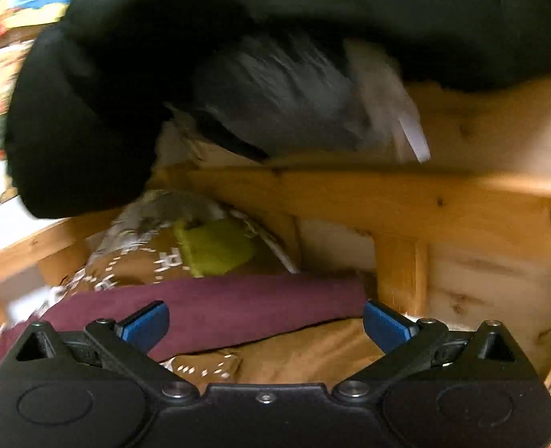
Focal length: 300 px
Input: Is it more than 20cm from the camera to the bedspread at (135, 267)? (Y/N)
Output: Y
